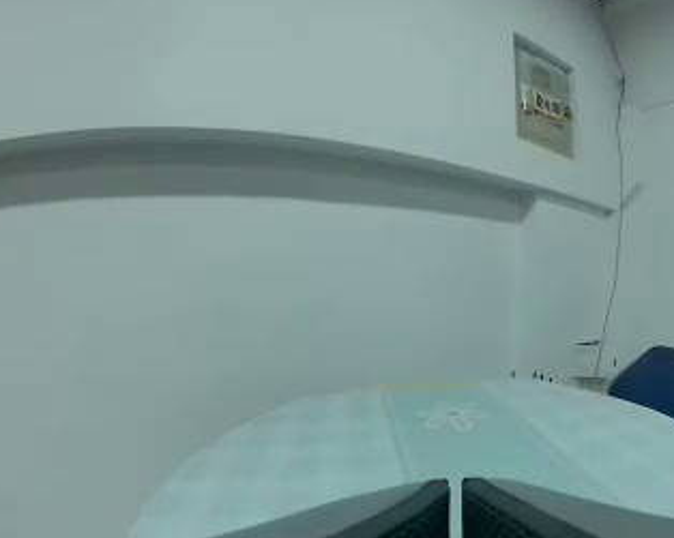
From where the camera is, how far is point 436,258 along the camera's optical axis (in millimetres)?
1249

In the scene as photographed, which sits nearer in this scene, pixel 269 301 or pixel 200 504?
pixel 200 504

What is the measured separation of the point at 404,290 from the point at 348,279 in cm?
22.2

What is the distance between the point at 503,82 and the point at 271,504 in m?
1.558

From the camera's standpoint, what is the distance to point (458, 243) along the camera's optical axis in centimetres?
127.7

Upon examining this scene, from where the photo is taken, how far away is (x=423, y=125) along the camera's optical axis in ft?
3.518

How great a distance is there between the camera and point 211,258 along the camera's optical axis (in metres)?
1.050

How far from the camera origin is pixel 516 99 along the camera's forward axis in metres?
1.213

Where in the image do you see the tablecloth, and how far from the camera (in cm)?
(469, 427), 52.9 cm

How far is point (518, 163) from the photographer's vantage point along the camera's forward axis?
1186 mm

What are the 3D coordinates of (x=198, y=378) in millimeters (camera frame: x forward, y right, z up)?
(1021, -452, -328)

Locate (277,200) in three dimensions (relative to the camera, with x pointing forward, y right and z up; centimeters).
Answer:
(110.8, -19.4, 22.3)

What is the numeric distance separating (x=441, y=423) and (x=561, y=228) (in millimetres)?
1272

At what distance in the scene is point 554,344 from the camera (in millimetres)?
1322

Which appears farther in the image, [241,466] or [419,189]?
[419,189]

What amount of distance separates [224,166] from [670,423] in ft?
4.522

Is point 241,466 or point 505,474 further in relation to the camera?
point 241,466

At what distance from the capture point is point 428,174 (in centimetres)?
124.7
